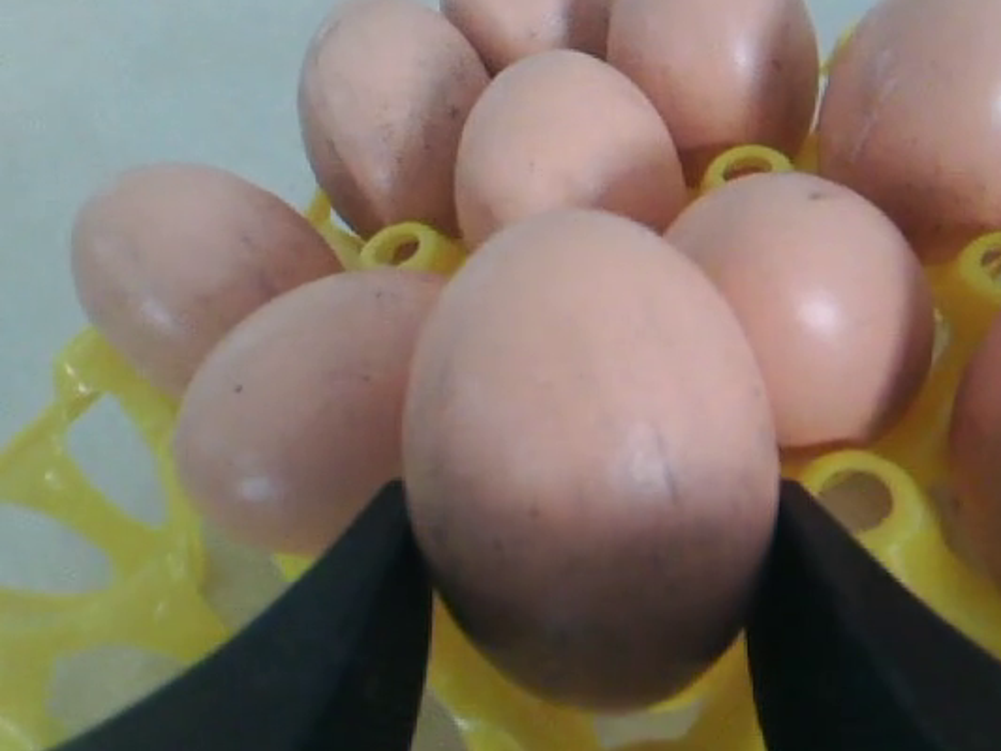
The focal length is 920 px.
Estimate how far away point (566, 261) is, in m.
0.100
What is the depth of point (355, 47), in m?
0.182
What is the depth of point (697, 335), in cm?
10.0
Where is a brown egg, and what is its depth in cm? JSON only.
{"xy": [590, 445], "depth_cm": 9.0}
